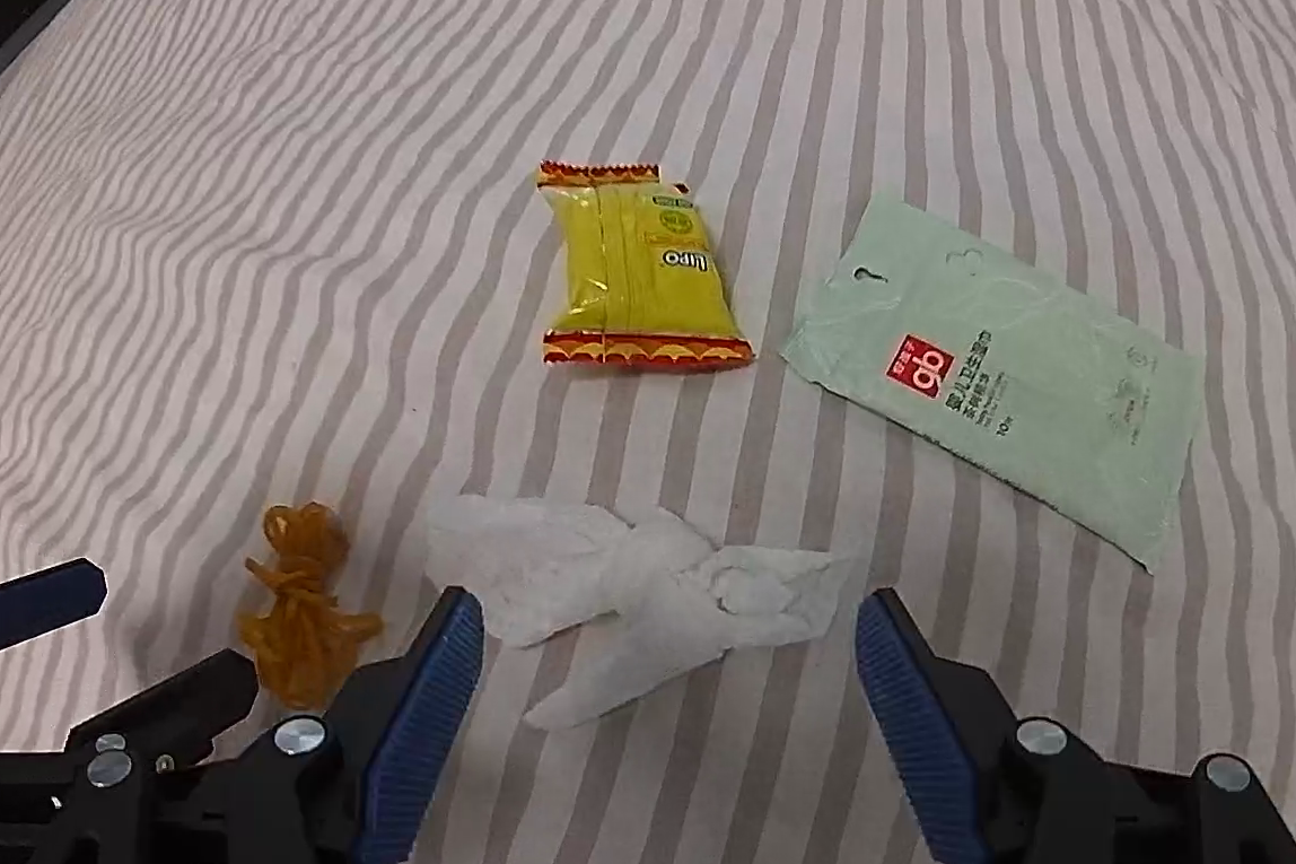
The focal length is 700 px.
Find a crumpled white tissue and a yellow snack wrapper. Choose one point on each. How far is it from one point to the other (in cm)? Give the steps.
Crumpled white tissue: at (648, 590), depth ≈ 19.3 cm
Yellow snack wrapper: at (641, 269), depth ≈ 21.4 cm
Offset in the image plane ≈ 9.5 cm
Depth offset = 21.4 - 19.3 = 2.1 cm
Total distance = sqrt(offset in the image plane^2 + depth offset^2) = sqrt(9.5^2 + 2.1^2) = 9.7 cm
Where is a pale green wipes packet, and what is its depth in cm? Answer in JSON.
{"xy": [1003, 375], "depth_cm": 20.6}
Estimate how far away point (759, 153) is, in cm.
27.0
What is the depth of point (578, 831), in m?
0.17
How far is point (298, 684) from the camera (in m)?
0.18
